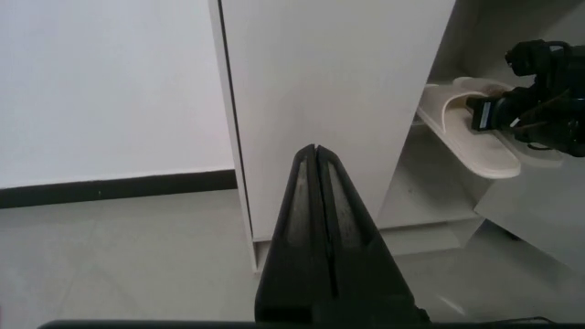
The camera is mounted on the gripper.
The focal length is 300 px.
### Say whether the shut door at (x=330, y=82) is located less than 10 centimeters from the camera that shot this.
no

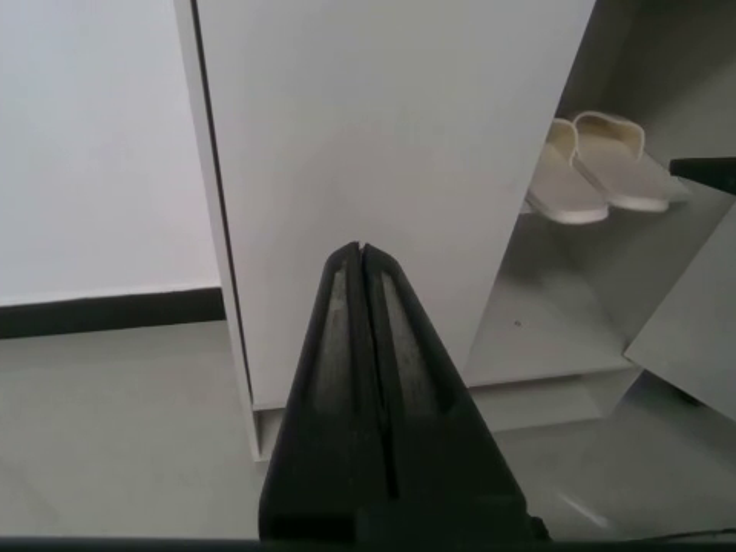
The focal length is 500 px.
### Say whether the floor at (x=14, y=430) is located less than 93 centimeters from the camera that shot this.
yes

